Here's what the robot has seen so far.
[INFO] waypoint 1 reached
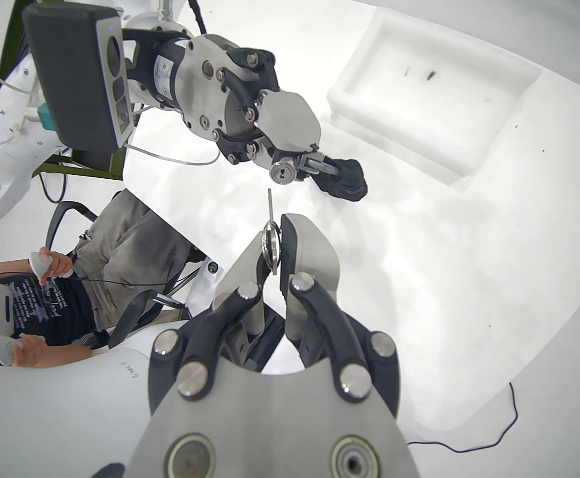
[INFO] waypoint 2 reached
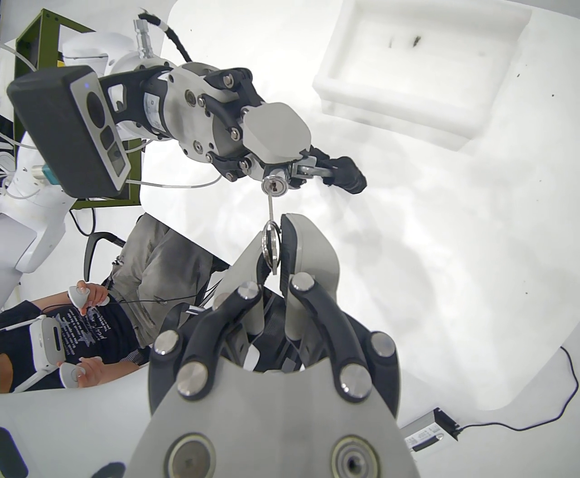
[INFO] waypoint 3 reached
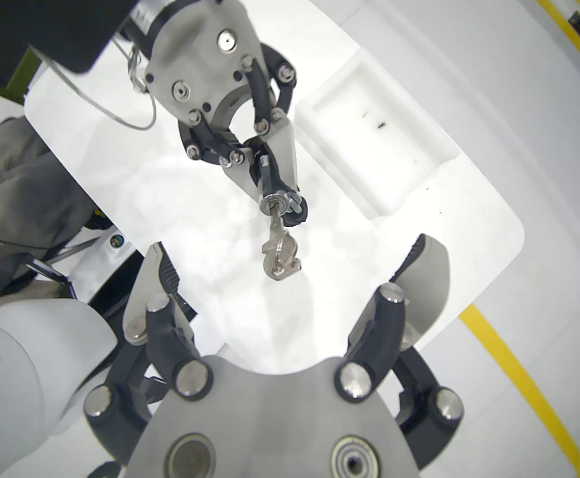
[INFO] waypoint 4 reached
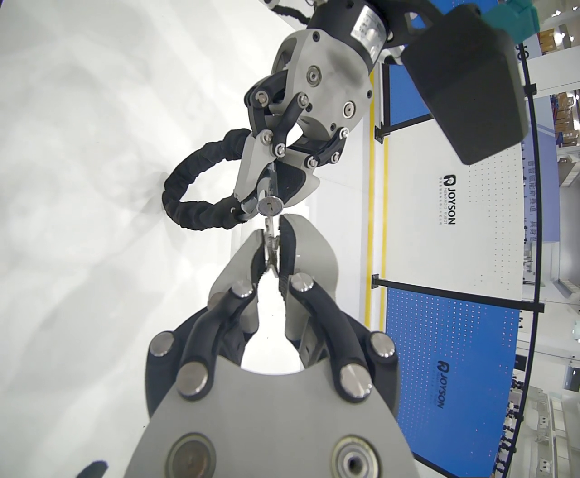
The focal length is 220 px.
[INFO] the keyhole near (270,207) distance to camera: 5 inches
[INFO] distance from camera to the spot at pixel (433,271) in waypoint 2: 14 inches
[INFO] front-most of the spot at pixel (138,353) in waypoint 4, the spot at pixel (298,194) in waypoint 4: The spot at pixel (298,194) in waypoint 4
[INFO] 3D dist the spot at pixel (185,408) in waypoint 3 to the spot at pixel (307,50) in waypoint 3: 21 inches
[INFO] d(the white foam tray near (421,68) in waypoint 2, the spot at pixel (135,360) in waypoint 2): 46 inches
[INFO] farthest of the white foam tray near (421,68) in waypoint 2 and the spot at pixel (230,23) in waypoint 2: The spot at pixel (230,23) in waypoint 2
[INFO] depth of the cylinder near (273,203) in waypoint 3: 6 inches
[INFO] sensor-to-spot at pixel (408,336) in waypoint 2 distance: 15 inches
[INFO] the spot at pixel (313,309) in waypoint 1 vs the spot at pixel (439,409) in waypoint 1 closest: The spot at pixel (313,309) in waypoint 1
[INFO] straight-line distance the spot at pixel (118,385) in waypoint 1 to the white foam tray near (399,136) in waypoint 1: 23 inches
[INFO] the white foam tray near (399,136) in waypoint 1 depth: 13 inches
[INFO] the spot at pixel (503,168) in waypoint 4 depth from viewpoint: 58 inches
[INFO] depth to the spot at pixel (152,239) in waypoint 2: 32 inches
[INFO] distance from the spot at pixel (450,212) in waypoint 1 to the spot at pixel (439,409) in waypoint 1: 14 inches
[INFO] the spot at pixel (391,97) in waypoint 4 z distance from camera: 80 inches
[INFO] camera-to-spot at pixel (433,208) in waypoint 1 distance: 14 inches
